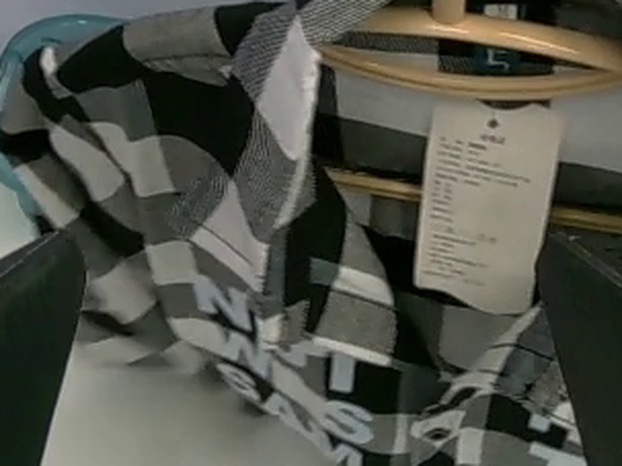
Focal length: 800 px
### Depth reading at pixel column 64, row 124?
353 mm

### Estimate, in the real 3D scene, the distance from pixel column 44, row 278 to pixel column 458, row 267.
206 mm

### I'm trying to figure out if pixel column 604, row 222 or pixel column 44, row 278 is closer to the camera. Which?
pixel column 44, row 278

### Pixel column 612, row 403 and pixel column 604, row 222: distance?
177 mm

### From this vantage point, how far off is pixel column 458, row 267?
311 mm

